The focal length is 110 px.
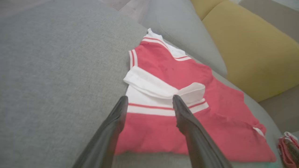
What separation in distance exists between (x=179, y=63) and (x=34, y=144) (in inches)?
10.77

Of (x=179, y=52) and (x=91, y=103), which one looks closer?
(x=91, y=103)

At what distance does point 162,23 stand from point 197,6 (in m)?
1.63

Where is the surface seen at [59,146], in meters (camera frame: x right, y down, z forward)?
(-0.085, 0.054, 0.104)

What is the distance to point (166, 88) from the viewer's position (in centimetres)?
19.0

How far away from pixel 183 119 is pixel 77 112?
0.11m

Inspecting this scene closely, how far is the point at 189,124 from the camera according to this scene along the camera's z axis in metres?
0.07

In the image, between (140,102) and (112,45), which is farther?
(112,45)

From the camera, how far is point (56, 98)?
4.79 inches

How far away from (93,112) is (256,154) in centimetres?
34.2

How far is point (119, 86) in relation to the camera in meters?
0.17

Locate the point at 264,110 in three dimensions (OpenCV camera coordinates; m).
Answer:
(0.616, 0.117, 0.583)

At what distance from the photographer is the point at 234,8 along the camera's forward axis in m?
1.00

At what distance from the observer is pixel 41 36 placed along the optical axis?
0.15 meters

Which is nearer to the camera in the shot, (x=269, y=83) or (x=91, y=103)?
(x=91, y=103)

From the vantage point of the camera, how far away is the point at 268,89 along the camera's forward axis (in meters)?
0.66

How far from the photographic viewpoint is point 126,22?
0.29 metres
